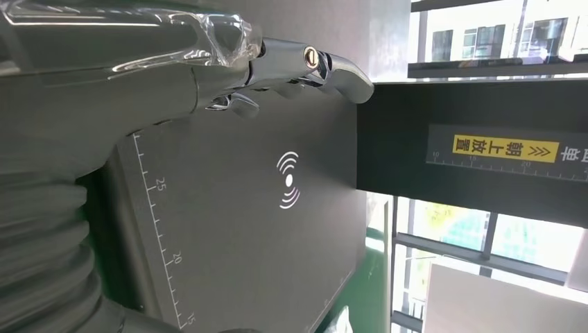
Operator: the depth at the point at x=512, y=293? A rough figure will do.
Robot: 227 centimetres
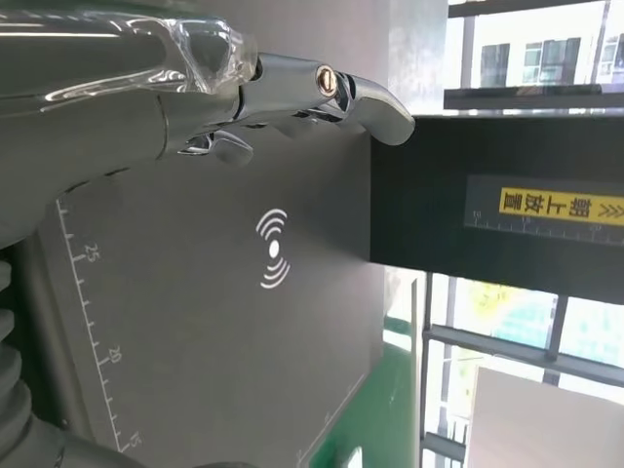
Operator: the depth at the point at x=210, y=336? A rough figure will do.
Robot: 25 centimetres
